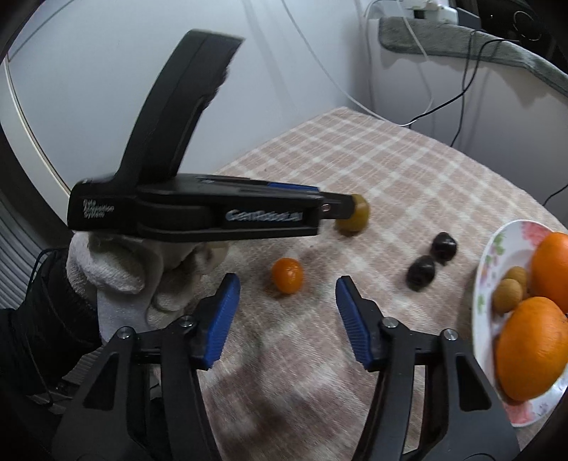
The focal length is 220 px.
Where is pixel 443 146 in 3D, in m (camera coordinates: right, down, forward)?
(0.227, -0.112, 0.239)

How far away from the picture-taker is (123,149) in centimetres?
22.7

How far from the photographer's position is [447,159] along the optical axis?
0.728 ft

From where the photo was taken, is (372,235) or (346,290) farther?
(372,235)

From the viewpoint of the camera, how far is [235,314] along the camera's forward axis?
167 millimetres

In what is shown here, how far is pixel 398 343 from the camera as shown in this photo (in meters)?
0.063

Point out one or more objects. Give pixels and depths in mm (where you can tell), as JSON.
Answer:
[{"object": "kiwi", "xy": [355, 216]}, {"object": "kumquat", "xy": [287, 275], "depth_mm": 163}]

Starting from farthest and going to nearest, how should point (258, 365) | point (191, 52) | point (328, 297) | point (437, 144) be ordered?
point (437, 144) > point (328, 297) > point (258, 365) > point (191, 52)

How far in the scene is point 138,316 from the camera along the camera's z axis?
0.107 meters

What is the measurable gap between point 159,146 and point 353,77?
1.551ft

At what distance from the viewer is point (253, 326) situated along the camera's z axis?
0.514 ft

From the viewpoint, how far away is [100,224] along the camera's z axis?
68mm

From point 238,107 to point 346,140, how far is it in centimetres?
17.3

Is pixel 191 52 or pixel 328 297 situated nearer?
pixel 191 52

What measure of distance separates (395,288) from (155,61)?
14.47 inches

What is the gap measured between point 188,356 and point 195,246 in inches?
2.87

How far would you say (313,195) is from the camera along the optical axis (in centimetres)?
10.2

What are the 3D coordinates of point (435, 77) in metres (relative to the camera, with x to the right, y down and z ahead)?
(0.293, -0.287, 0.277)
